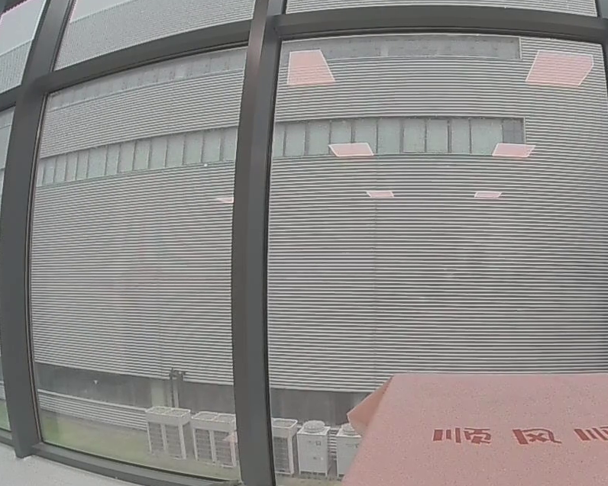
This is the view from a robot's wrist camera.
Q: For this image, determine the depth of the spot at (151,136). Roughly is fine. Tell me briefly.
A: Measured from the camera, the spot at (151,136) is 1.9 m away.
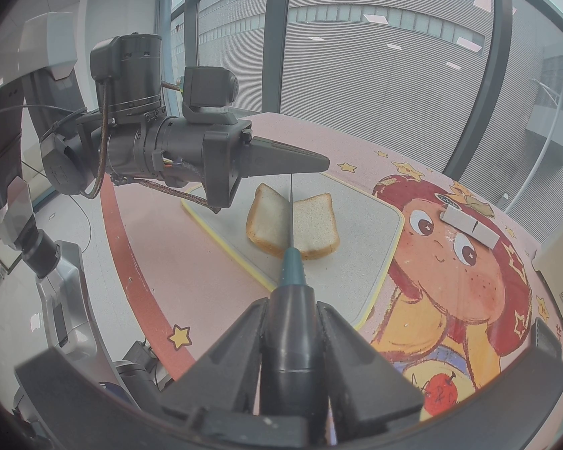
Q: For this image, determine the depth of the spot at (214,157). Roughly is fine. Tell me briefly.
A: Measured from the camera, the spot at (214,157) is 0.1 m away.
